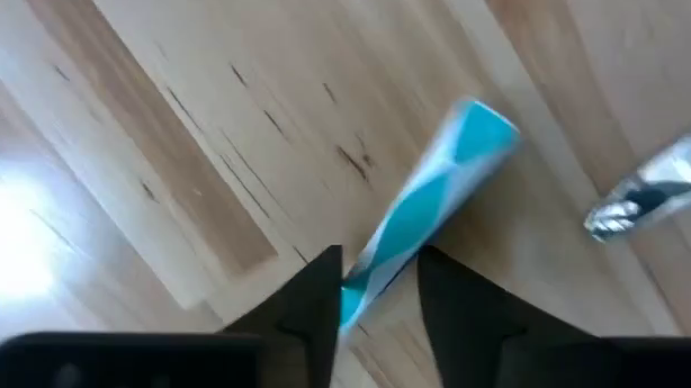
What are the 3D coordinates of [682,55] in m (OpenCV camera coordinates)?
(0.079, -0.032, 0.084)

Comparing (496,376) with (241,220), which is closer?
(496,376)

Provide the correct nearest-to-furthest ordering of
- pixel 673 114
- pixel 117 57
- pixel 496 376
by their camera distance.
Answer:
pixel 496 376 < pixel 673 114 < pixel 117 57

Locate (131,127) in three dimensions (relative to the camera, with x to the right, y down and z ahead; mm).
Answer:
(-68, -21, 117)

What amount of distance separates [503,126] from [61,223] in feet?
0.489

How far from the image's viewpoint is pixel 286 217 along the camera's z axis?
4.49 inches

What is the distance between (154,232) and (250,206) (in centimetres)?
3.8

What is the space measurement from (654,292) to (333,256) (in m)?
0.089

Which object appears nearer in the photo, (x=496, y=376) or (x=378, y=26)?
(x=496, y=376)

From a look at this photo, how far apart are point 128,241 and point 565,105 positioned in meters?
0.143

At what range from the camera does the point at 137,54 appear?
11.0cm

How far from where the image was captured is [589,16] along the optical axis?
0.086 m

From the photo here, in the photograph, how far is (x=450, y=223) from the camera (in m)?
0.104

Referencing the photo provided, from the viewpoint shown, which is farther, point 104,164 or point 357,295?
point 104,164

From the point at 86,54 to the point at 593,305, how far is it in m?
0.169

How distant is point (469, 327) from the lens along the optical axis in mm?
70

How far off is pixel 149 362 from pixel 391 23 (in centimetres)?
9.1

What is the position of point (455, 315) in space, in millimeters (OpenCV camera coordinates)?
(23, 26, 77)

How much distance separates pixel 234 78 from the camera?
0.349ft

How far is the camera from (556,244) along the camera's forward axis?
10.0cm

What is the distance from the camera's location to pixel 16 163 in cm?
12.9

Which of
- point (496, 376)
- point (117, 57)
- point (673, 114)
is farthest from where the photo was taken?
point (117, 57)

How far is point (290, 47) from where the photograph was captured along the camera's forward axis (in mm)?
101
